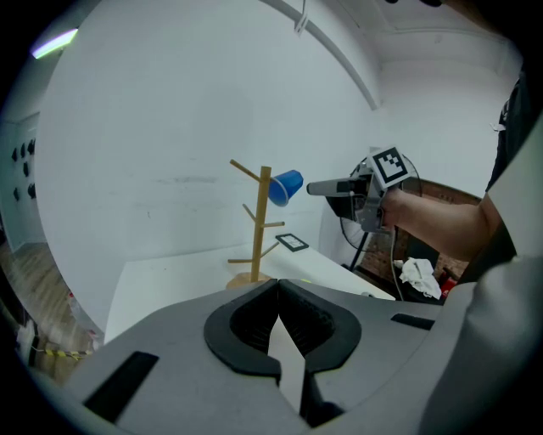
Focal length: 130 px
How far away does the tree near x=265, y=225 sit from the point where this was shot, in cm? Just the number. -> 26.7
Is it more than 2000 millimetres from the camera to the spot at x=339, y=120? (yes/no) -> No
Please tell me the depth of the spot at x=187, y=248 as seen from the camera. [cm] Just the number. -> 44.7
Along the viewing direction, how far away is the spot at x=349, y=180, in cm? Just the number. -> 20.3
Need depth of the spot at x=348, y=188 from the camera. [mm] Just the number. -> 206
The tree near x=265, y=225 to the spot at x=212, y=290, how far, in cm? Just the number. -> 25.9
